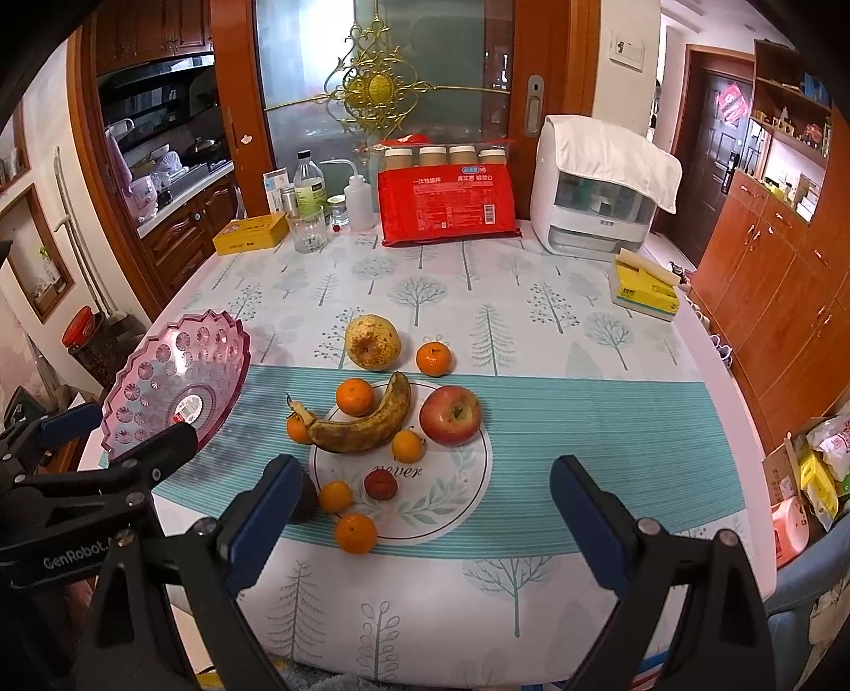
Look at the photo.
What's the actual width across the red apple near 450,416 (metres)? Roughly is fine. 0.06 metres
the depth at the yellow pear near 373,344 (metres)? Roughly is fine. 0.38 metres
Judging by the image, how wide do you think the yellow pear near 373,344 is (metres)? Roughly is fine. 0.07 metres
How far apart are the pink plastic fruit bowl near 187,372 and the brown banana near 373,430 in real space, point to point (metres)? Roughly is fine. 0.33 metres
